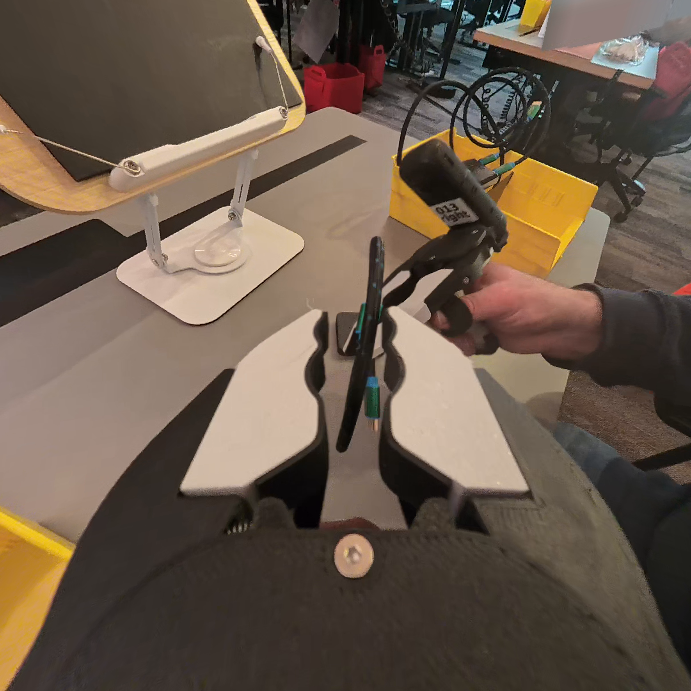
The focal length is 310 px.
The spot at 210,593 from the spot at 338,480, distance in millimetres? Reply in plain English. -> The distance is about 274 millimeters.
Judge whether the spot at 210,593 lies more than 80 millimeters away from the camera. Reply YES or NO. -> NO
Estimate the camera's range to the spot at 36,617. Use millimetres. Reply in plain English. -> It's 232 millimeters away.
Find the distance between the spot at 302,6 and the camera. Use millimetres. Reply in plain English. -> The spot at 302,6 sits about 3150 millimeters away.
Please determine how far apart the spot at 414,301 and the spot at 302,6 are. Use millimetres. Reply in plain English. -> It comes to 4521 millimeters.
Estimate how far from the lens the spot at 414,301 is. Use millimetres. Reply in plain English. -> Depth: 246 millimeters.
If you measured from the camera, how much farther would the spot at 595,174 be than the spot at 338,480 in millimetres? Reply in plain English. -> Roughly 1851 millimeters.
